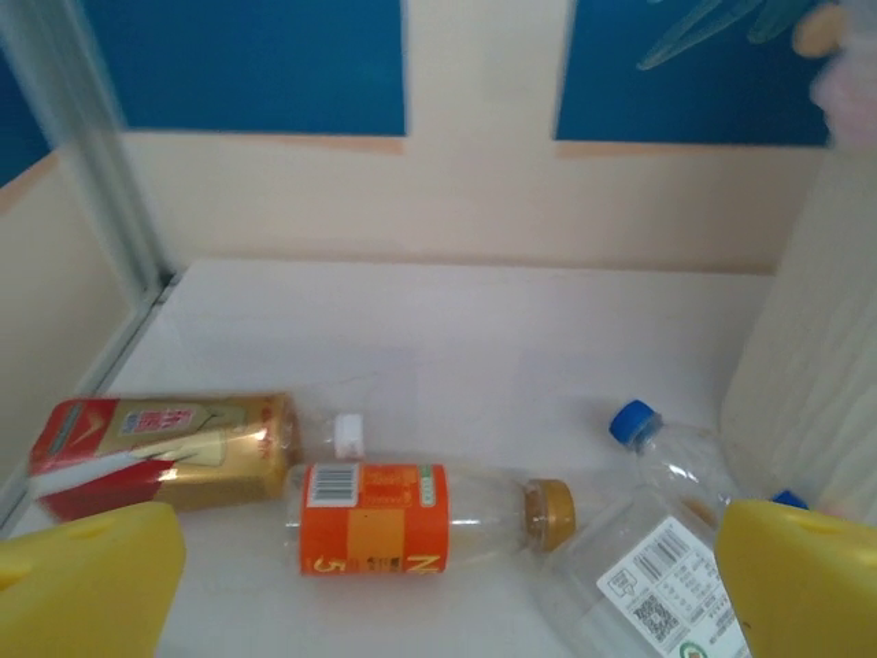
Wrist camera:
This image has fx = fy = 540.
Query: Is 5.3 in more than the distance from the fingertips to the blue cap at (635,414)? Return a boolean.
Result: False
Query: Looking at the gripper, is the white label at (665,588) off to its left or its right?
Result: The lateral correction needed for the white label at (665,588) is to the right.
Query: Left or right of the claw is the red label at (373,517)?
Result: To center on the red label at (373,517), the arm must translate left.
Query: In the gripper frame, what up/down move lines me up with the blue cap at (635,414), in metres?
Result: The up/down offset of the blue cap at (635,414) from the tool axis, in the gripper's frame, is 0.124 m down.
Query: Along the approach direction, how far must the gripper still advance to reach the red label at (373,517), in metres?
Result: The approach-axis offset between the TCP and the red label at (373,517) is 0.133 m.
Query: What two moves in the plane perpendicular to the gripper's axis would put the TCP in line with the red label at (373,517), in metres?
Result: Aligning the claw with the red label at (373,517) in the gripper's frame takes 0.036 m left and 0.131 m down.
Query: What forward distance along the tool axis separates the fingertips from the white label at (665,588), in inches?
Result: The along-axis distance from the fingertips to the white label at (665,588) works out to 4.1 in.
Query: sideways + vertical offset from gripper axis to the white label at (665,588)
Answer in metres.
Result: The alignment correction needed for the white label at (665,588) in the gripper's frame is 0.104 m right and 0.147 m down.
